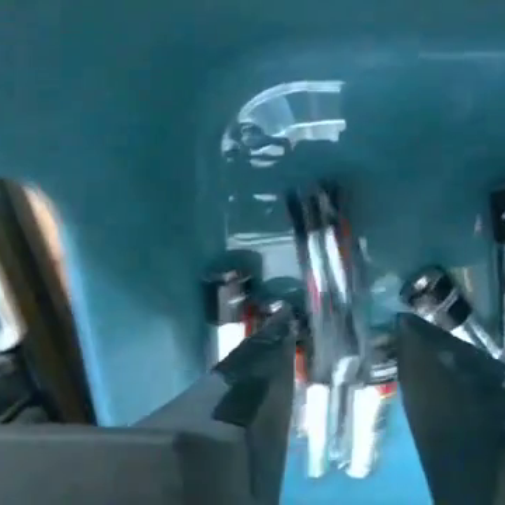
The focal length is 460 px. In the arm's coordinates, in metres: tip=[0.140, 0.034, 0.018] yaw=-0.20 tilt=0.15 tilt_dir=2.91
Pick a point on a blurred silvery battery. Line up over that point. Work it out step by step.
Blurred silvery battery: at (335, 357)
Going straight down, the gripper lands at: (356, 303)
Gap right in the picture: about -0.006 m
Gap up in the picture: about -0.016 m
Picture right, in the arm's axes = (cos(yaw), sin(yaw)) = (cos(-0.20), sin(-0.20)) = (0.980, -0.199)
Picture up, in the arm's axes = (-sin(yaw), cos(yaw)) = (0.199, 0.980)
Move = gap right * picture right + gap up * picture up = -0.006 * (0.980, -0.199) + (-0.016) * (0.199, 0.980) = (-0.009, -0.014) m
Target = tip + move = (0.140, 0.034) + (-0.009, -0.014) = (0.131, 0.020) m
Distance to move = sqrt((-0.009)^2 + (-0.014)^2) = 0.017 m
Lined up to begin with (within 0.02 m)? 0.017 < 0.02, so yes
